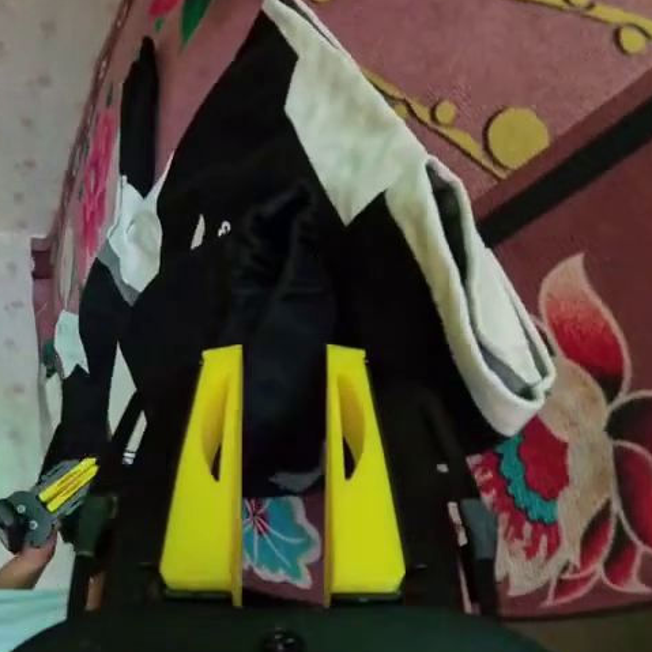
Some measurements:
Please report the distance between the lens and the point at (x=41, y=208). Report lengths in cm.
201.1

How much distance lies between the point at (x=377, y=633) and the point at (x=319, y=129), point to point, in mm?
301

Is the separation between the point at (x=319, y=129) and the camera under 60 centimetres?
yes

